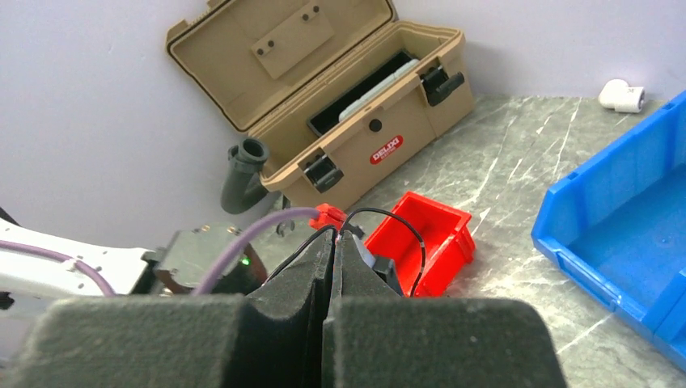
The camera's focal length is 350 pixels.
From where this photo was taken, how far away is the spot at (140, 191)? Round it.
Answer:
approximately 73 centimeters
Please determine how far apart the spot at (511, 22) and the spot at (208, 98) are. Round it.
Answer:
approximately 62 centimeters
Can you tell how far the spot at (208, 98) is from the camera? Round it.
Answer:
approximately 77 centimeters
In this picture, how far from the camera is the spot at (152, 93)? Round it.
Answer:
approximately 70 centimeters
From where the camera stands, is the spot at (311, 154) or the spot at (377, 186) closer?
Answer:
the spot at (311, 154)
